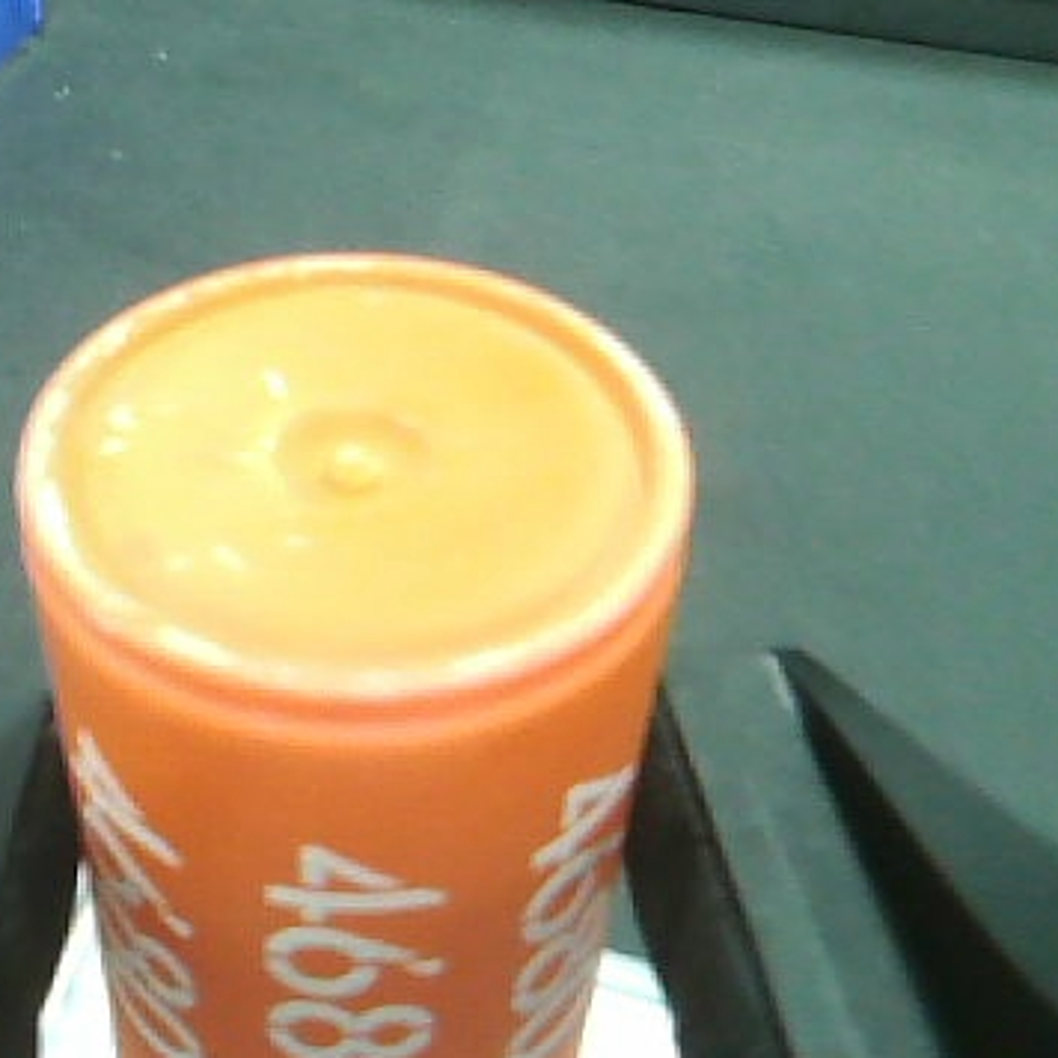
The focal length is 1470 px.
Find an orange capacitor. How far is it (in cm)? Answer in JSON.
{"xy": [355, 673], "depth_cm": 7.9}
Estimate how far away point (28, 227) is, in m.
0.669
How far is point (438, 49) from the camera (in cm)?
83.3
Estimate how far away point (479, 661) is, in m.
0.080
